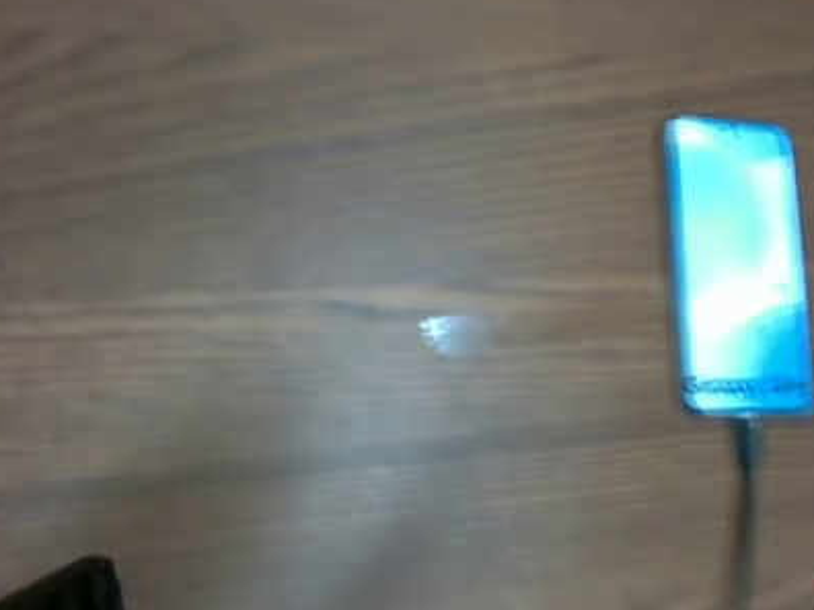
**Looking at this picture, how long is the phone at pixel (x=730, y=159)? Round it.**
16 cm

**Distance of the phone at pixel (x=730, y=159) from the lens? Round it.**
36 cm

